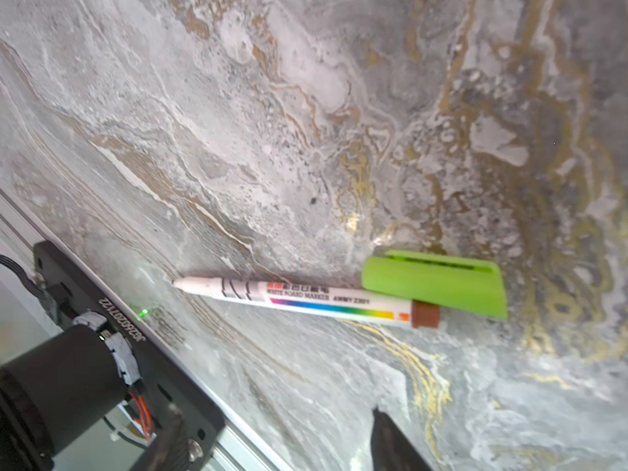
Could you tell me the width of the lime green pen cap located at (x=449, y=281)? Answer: 1.4 cm.
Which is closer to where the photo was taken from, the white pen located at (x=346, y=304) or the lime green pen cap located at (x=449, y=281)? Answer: The lime green pen cap.
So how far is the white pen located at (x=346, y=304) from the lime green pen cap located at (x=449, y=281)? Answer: 3.5 cm.
